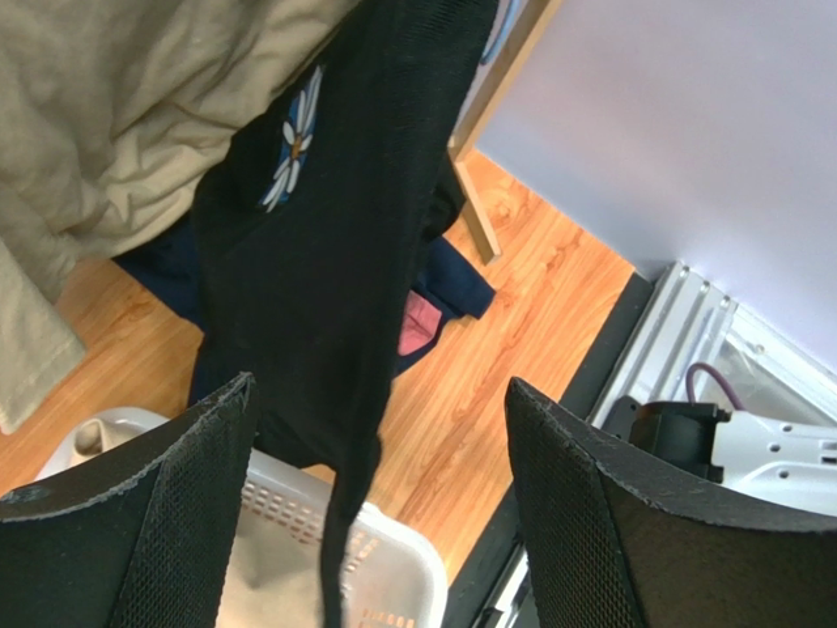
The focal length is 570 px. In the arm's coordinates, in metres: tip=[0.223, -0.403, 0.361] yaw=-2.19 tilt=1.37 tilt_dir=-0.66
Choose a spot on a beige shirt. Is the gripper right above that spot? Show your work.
Beige shirt: pixel (49, 111)
Where the gripper would land: (291, 530)
Offset right in the image ≈ -0.154 m
Offset up in the image ≈ 0.171 m
Image right, in the arm's axes = (cos(yaw), sin(yaw)) = (cos(-2.19), sin(-2.19)) = (-0.580, -0.814)
Image up, in the arm's axes = (-sin(yaw), cos(yaw)) = (0.814, -0.580)
Move = offset right × image right + offset up × image up = -0.154 × (-0.580, -0.814) + 0.171 × (0.814, -0.580) = (0.229, 0.026) m
New position = tip + move = (0.223, -0.403) + (0.229, 0.026) = (0.452, -0.377) m
Distance to move = √(0.229² + 0.026²) = 0.230 m
Lined up (within 0.02 m)? 0.230 ≥ 0.02, so no
